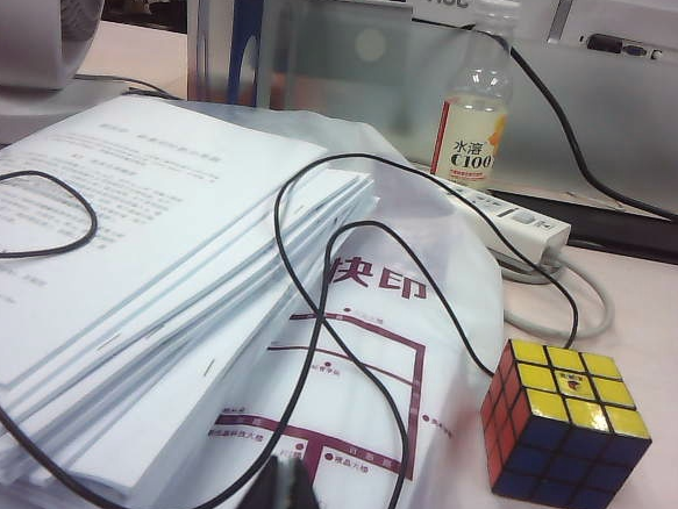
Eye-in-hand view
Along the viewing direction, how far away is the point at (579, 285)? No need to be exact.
About 18 inches.
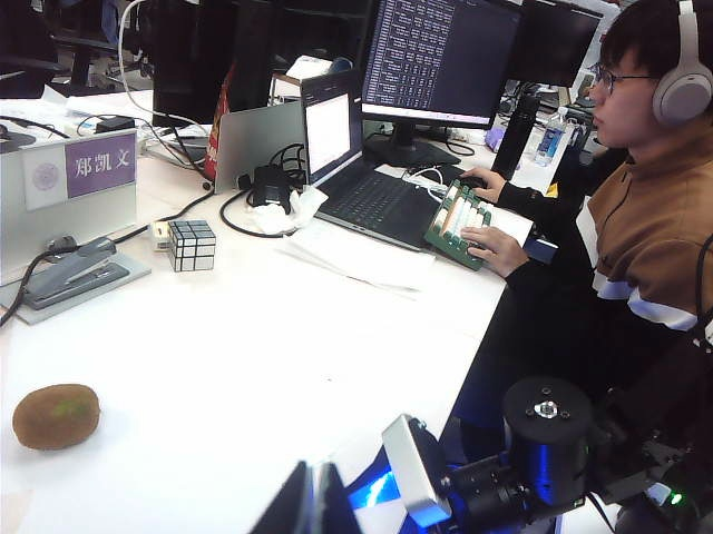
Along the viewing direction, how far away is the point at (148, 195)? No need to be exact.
About 38 inches.
